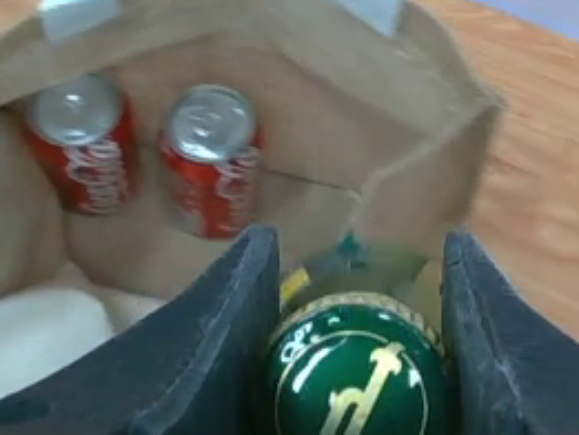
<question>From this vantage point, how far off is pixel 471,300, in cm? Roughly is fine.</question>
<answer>11</answer>
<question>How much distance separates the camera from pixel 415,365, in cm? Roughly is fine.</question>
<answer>9</answer>
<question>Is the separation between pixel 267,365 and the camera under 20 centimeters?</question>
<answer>Yes.</answer>
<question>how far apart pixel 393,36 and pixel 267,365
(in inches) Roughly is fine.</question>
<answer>14</answer>
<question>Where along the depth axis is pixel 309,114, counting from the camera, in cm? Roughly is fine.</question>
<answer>59</answer>
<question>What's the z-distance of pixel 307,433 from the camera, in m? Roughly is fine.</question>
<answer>0.08</answer>
